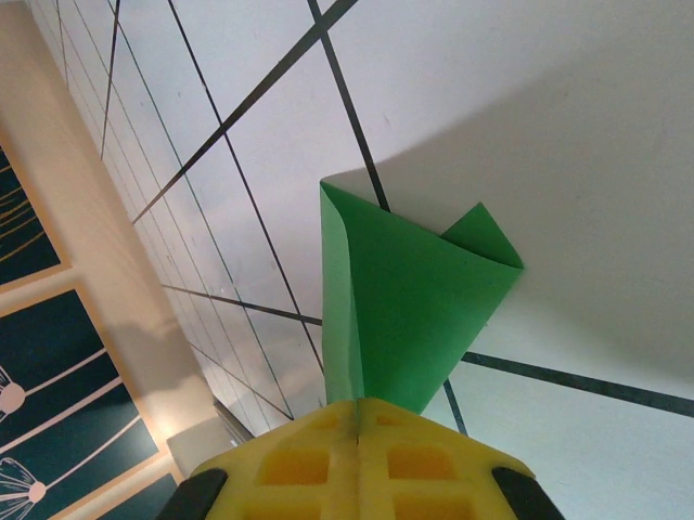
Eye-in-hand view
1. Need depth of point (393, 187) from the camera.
about 4.7 inches
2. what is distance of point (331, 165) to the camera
about 5.5 inches
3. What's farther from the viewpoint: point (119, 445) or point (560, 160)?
point (119, 445)
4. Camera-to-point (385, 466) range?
about 2.5 inches
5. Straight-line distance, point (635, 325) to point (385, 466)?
about 2.1 inches
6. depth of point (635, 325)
about 3.1 inches
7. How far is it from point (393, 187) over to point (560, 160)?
about 1.9 inches
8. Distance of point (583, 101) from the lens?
about 2.8 inches
